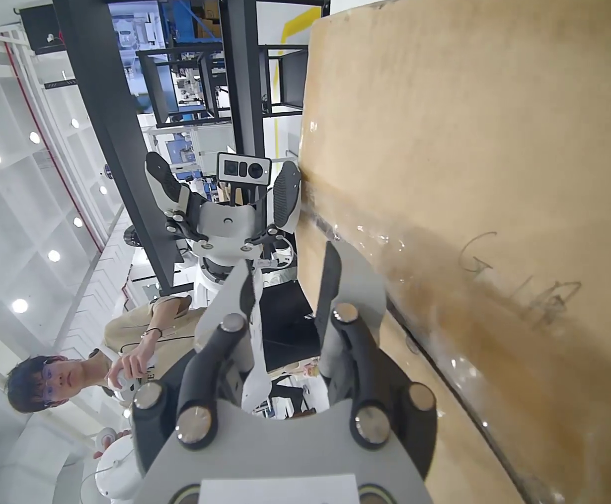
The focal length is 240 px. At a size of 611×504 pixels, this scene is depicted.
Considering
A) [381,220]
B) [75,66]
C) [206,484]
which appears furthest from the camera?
[75,66]

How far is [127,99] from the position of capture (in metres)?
0.60

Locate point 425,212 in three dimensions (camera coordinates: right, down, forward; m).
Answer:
(0.049, -0.016, 0.099)

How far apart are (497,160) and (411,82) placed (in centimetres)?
4.6

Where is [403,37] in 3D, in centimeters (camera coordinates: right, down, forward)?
(3.8, -8.3, 8.6)

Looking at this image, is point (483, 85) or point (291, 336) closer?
point (483, 85)

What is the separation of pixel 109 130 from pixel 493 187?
0.64 m

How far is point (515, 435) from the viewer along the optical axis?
0.260ft

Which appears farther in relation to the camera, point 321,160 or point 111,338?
point 111,338

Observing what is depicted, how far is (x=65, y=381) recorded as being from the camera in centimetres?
82.9

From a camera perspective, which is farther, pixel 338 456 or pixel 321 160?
pixel 321 160

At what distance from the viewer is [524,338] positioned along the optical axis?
0.07 m

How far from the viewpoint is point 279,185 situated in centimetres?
21.8

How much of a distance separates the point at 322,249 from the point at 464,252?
0.13 meters

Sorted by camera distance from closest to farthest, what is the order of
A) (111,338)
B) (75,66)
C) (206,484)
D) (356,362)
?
1. (206,484)
2. (356,362)
3. (75,66)
4. (111,338)

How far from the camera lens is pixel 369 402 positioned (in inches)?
2.45

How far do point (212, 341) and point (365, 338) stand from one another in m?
0.05

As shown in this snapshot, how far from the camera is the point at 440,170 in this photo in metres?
0.09

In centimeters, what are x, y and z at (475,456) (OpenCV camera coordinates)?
(7.1, 8.5, 9.7)

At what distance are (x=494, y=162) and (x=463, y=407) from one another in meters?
0.10

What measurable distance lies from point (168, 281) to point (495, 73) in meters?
0.79

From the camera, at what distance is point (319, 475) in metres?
0.05

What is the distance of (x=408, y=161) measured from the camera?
0.10 meters
